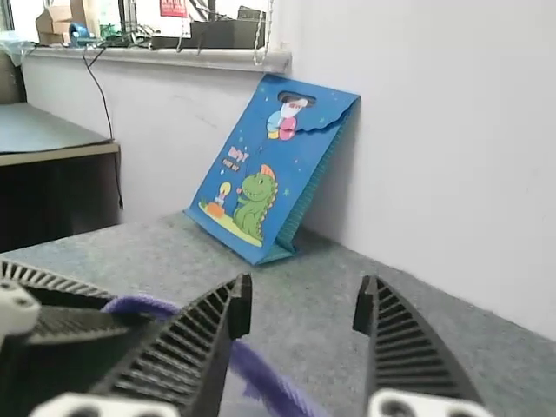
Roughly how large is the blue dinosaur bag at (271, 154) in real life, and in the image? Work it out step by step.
Physical span ≈ 26.7 cm
Opposite edges: (232, 248), (303, 82)
Apparent span = √((303 − 232)² + (248 − 82)²) = 181 px
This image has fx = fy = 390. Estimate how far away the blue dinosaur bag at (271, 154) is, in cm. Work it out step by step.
Depth = focal length × physical span / apparent span = 390 × 26.7 / 181 = 57.5 cm
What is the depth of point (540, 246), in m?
0.41
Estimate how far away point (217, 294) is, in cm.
11.5
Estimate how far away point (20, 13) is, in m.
1.98
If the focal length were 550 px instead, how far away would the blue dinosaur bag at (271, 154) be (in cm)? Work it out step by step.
Depth = focal length × physical span / apparent span = 550 × 26.7 / 181 = 81.1 cm
